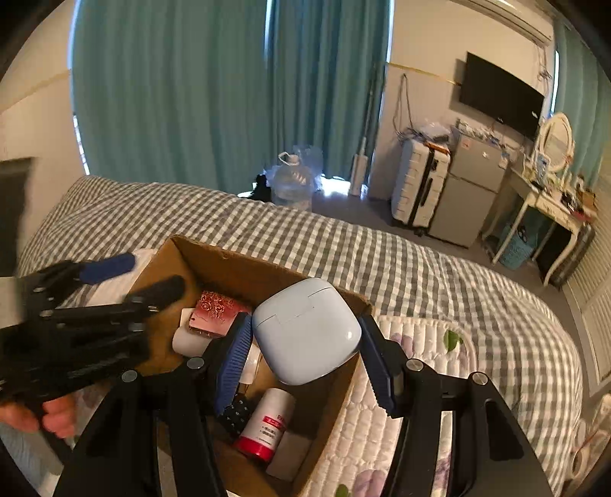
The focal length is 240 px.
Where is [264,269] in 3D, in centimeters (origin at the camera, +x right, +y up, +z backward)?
(-3.8, -1.1, -20.9)

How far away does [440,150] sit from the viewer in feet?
3.815

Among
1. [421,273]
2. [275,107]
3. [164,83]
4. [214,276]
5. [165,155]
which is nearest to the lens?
[214,276]

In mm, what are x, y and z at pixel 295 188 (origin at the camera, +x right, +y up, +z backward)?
(-63, 421, -1406)

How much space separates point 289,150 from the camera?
197.2 cm

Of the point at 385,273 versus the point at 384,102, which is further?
the point at 384,102

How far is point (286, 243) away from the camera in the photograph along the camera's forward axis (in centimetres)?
36.4

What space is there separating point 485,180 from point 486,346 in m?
1.480

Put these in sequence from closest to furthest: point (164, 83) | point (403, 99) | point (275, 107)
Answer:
point (164, 83) → point (403, 99) → point (275, 107)

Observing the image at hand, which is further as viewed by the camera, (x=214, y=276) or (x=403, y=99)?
(x=403, y=99)

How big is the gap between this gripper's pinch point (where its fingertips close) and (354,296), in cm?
6.7

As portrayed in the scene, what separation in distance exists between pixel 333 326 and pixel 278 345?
0.027 meters

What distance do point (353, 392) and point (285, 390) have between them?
73mm

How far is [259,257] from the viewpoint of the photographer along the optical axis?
1.133 ft

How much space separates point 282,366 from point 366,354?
0.037 m

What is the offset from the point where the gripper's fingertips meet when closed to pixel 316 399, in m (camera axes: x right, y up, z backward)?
(0.010, -0.116, -0.090)

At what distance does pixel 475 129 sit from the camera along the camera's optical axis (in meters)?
1.094

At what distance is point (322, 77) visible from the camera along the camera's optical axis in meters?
1.471

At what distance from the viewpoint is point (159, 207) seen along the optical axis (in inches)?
16.21

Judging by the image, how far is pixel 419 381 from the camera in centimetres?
6.2

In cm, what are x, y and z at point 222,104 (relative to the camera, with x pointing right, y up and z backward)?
(-52.5, 95.6, -118.7)

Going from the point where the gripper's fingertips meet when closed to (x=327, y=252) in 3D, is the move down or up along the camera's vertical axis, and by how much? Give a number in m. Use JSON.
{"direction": "up", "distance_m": 0.043}

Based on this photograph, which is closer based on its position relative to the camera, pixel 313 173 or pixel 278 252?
pixel 278 252

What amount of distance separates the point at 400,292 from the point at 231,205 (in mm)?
344

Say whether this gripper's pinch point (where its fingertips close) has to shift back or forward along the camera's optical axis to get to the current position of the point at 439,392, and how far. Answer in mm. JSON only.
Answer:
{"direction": "back", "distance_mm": 74}

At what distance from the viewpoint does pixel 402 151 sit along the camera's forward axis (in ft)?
4.847

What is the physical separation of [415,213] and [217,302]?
1538 mm
